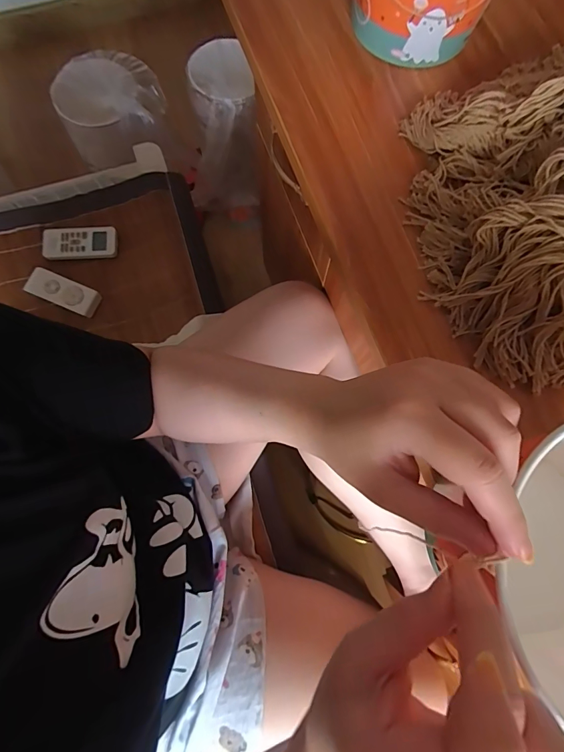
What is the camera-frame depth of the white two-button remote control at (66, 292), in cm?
68.2
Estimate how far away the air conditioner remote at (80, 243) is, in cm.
69.7
